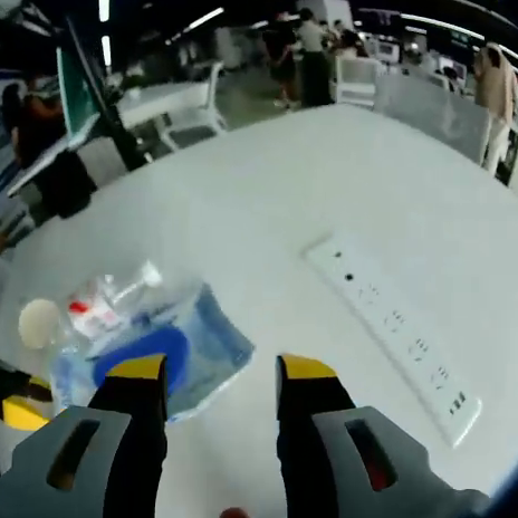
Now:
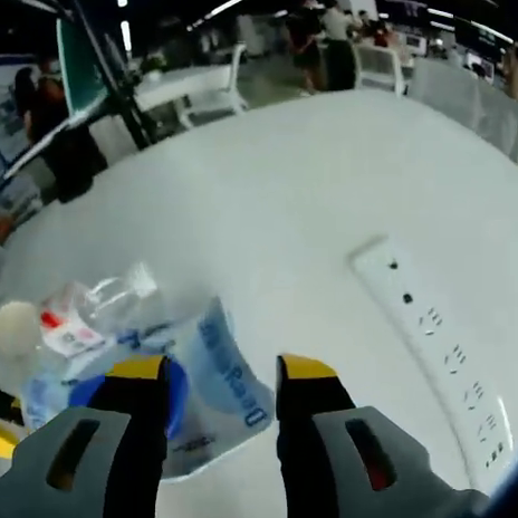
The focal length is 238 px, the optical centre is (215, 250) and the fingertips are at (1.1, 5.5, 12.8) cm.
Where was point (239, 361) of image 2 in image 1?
[226, 323]
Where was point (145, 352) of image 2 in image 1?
[155, 328]
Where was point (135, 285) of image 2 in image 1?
[144, 277]
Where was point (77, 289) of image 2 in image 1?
[99, 282]
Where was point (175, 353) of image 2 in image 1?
[178, 325]
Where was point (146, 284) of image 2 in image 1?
[153, 275]
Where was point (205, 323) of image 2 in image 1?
[199, 300]
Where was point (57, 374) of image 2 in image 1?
[81, 353]
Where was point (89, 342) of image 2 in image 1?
[110, 323]
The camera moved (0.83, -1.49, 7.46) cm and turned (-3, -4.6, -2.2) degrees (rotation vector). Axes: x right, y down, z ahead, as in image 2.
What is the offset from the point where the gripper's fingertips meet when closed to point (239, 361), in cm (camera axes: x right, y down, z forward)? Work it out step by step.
Same point in image 1: (226, 323)
Lens distortion: too large to triangulate
Estimated depth: about 13.1 cm
Right of the camera: about 1.4 cm
Down from the camera: about 6.6 cm
From the fingertips = (right, down, depth) - fingertips = (1.4, 6.6, 13.1) - (1.1, 5.5, 12.8) = (0.3, 1.1, 0.3) cm
Between the fingers? maybe
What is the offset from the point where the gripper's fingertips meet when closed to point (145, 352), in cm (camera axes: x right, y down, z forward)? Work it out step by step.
Same point in image 1: (155, 328)
Lens distortion: too large to triangulate
Estimated depth: about 17.2 cm
Right of the camera: about -5.6 cm
Down from the camera: about 8.1 cm
From the fingertips = (right, down, depth) - fingertips = (-5.6, 8.1, 17.2) - (1.1, 5.5, 12.8) = (-6.7, 2.6, 4.4) cm
Between the fingers? no
